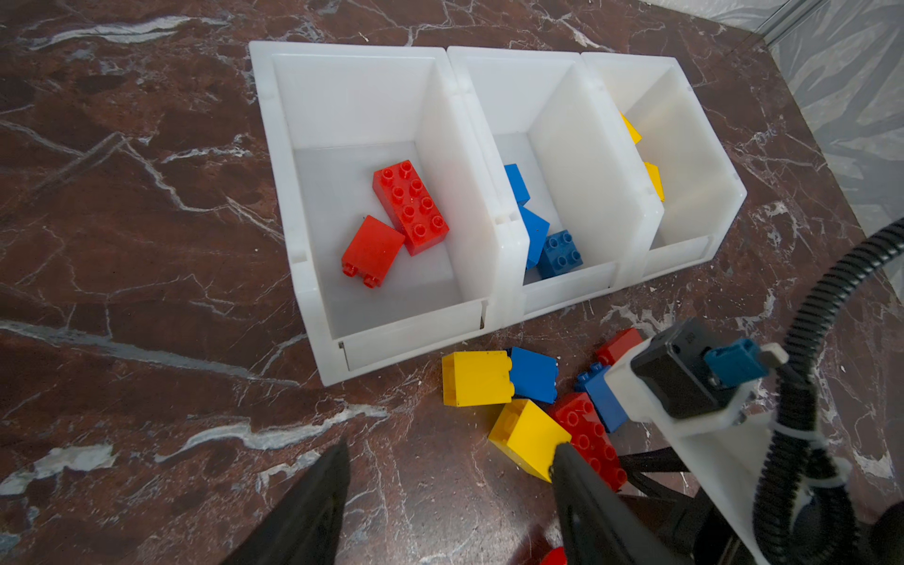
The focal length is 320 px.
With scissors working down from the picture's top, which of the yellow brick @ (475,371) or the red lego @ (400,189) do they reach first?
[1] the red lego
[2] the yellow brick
[1] the red lego
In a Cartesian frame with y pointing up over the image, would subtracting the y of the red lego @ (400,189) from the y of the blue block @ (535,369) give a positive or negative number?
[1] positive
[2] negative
[2] negative
